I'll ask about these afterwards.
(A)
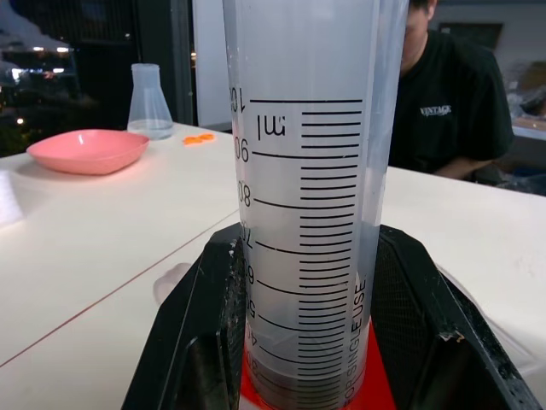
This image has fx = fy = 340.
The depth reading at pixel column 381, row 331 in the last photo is 8.2 centimetres.
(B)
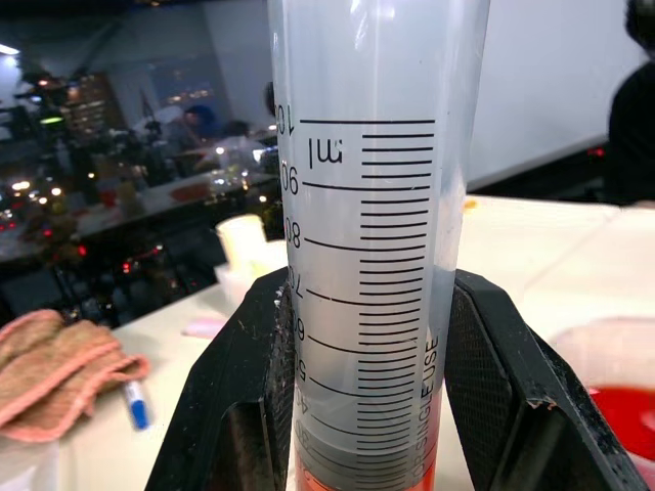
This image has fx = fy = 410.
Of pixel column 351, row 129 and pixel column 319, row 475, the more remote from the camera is pixel column 319, row 475.
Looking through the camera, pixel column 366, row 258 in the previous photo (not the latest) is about 7.7 centimetres away.
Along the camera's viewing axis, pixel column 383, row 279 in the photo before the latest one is 8.2 centimetres out.
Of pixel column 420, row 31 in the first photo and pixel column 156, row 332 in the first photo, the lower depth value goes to pixel column 156, row 332 in the first photo.
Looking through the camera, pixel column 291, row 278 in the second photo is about 8.1 centimetres away.
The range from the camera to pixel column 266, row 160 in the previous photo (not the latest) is 6.8 centimetres.
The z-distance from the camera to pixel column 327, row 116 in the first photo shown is 6.3 centimetres.
